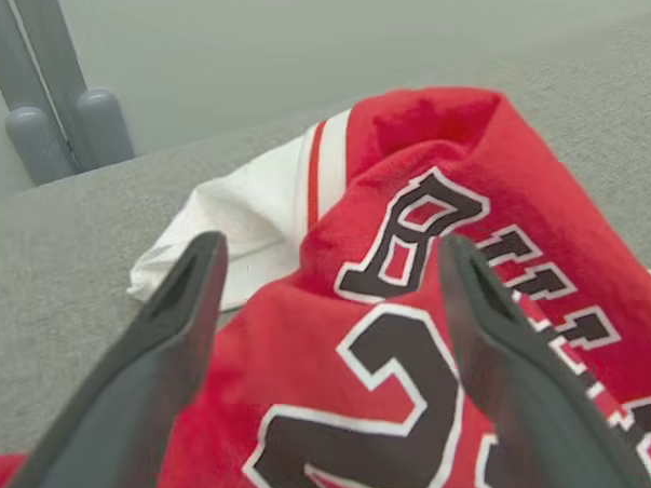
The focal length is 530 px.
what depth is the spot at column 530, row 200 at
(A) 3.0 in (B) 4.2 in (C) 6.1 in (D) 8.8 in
(C)
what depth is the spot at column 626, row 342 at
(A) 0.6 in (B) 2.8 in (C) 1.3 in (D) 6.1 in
(D)
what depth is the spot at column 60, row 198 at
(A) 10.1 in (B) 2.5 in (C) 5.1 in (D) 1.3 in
(A)
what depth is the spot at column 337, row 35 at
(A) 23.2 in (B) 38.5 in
(A)
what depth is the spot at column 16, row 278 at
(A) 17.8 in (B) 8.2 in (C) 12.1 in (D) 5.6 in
(B)
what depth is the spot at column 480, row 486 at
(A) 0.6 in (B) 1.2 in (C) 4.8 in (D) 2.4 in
(C)
